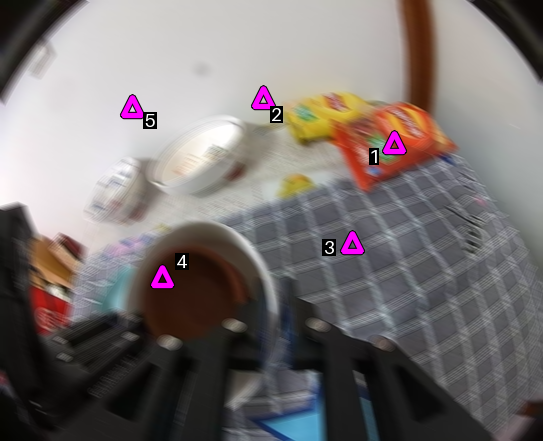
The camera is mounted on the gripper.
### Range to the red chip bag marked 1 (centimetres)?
23.8

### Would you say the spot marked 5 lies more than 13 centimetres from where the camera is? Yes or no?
yes

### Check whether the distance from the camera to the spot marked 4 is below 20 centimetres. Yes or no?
yes

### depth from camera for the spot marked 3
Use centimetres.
23.4

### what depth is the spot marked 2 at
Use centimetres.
38.2

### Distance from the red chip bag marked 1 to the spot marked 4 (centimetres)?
30.7

